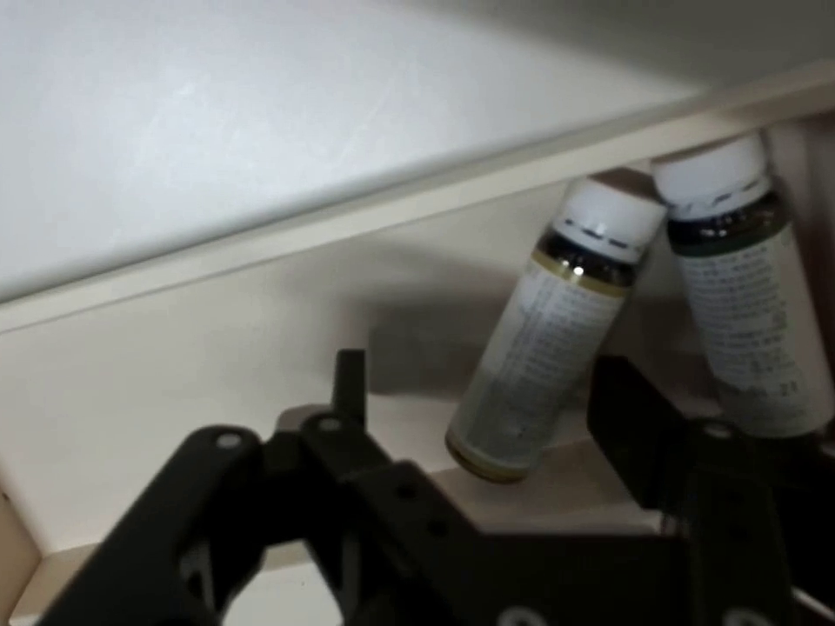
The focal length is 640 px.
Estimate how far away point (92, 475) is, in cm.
20.0
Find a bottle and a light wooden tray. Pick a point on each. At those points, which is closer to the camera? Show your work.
Bottle: at (582, 268), depth ≈ 14.3 cm
Light wooden tray: at (2, 418), depth ≈ 19.5 cm
Compare the depths: 14.3 < 19.5
Closer to the camera: bottle
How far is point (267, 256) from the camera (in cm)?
14.5
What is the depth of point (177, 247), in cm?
17.2
